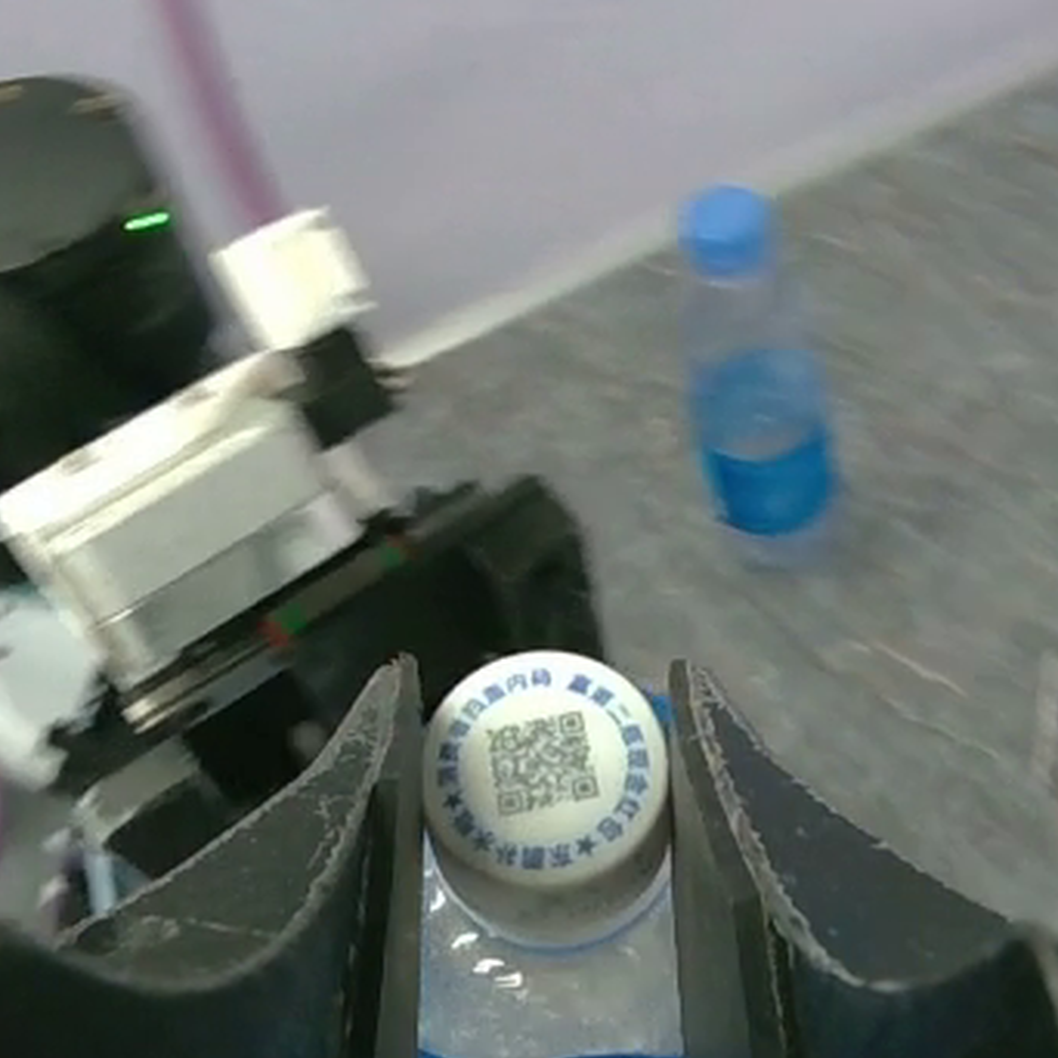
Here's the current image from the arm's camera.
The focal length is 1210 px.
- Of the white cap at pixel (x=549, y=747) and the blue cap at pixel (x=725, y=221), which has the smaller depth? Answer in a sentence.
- The white cap is closer.
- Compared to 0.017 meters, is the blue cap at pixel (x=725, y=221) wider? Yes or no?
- yes
